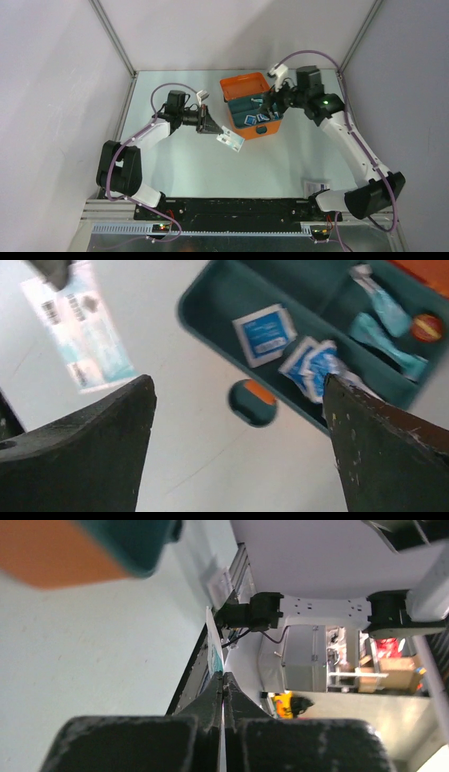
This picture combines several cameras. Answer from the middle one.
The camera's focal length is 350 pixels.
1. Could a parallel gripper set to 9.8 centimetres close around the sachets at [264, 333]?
Yes
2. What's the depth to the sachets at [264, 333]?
32 centimetres
